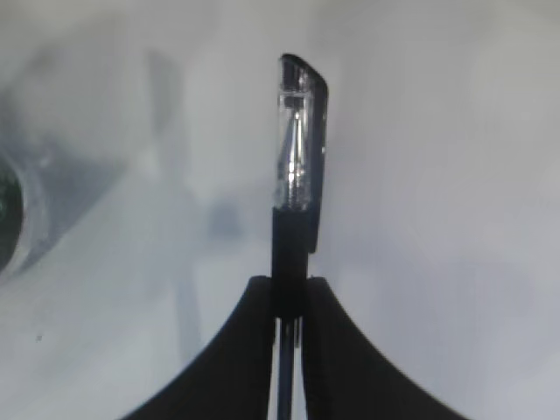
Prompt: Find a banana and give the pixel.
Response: not in this picture

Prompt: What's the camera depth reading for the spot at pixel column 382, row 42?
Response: 23.2 centimeters

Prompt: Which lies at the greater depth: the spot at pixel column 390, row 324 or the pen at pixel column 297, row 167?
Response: the spot at pixel column 390, row 324

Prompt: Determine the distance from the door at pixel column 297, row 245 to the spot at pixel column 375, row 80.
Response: can't see any door

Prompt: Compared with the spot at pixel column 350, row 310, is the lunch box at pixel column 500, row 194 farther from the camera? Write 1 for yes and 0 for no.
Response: not in view

